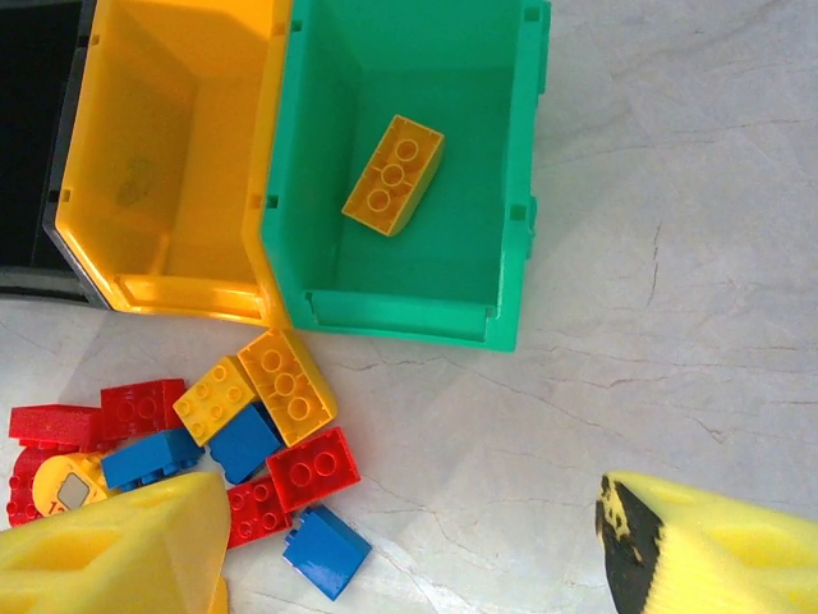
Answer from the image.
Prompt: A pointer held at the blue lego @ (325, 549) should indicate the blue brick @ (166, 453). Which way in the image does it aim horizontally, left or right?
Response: left

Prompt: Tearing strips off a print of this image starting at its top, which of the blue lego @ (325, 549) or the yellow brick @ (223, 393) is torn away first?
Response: the yellow brick

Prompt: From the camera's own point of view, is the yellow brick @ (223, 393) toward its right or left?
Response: left

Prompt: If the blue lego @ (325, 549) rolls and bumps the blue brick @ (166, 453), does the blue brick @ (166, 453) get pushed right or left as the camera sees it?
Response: left

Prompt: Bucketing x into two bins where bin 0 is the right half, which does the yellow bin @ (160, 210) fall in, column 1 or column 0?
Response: column 1

